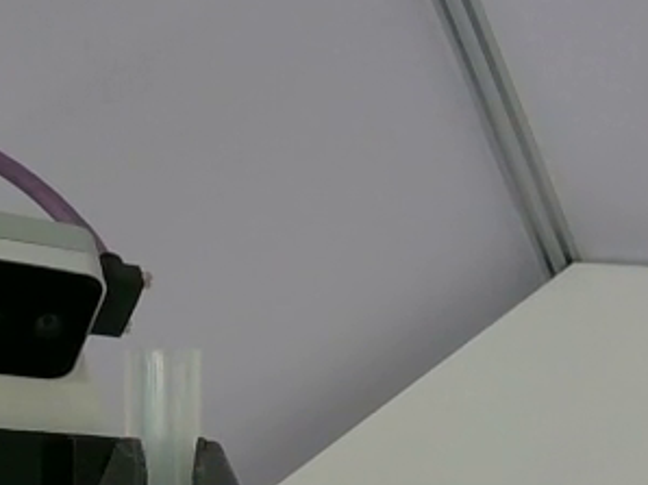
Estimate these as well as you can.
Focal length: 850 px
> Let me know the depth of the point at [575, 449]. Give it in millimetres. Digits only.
635
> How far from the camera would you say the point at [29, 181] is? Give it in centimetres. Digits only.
27
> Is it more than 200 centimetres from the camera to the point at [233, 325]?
No.
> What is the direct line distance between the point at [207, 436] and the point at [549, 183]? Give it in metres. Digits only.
0.45
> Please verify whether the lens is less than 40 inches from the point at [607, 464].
Yes.
